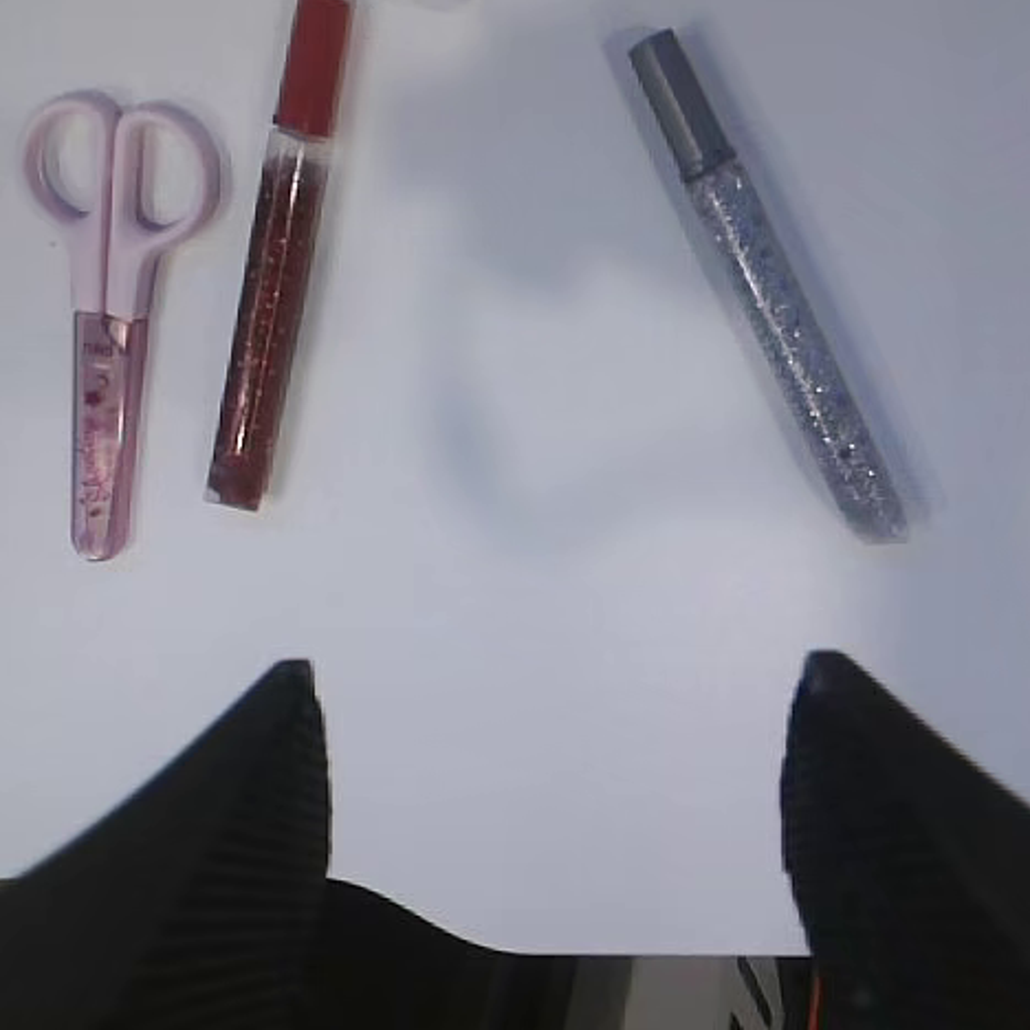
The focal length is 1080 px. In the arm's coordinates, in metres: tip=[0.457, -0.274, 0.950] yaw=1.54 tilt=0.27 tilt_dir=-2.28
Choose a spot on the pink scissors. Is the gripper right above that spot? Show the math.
Pink scissors: at (117, 247)
Spot straight below the gripper: (666, 402)
Gap right in the image ≈ -0.142 m
Gap up in the image ≈ 0.037 m
Image right, in the arm's axes = (cos(yaw), sin(yaw)) = (cos(1.54), sin(1.54)) = (0.031, 1.000)
Image up, in the arm's axes = (-sin(yaw), cos(yaw)) = (-1.000, 0.031)
Move = gap right * image right + gap up * image up = -0.142 * (0.031, 1.000) + 0.037 * (-1.000, 0.031) = (-0.041, -0.141) m
Target = tip + move = (0.457, -0.274) + (-0.041, -0.141) = (0.416, -0.415) m
Distance to move = sqrt((-0.041)^2 + (-0.141)^2) = 0.147 m
Lined up (within 0.02 m)? 0.147 >= 0.02, so no
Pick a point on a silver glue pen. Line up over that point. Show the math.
Silver glue pen: at (727, 205)
Spot straight below the gripper: (666, 402)
Gap right in the image ≈ 0.014 m
Gap up in the image ≈ 0.048 m
Image right, in the arm's axes = (cos(yaw), sin(yaw)) = (cos(1.54), sin(1.54)) = (0.031, 1.000)
Image up, in the arm's axes = (-sin(yaw), cos(yaw)) = (-1.000, 0.031)
Move = gap right * image right + gap up * image up = 0.014 * (0.031, 1.000) + 0.048 * (-1.000, 0.031) = (-0.048, 0.015) m
Target = tip + move = (0.457, -0.274) + (-0.048, 0.015) = (0.409, -0.259) m
Distance to move = sqrt((-0.048)^2 + 0.015^2) = 0.050 m
Lined up already (within 0.02 m)? 0.050 >= 0.02, so no
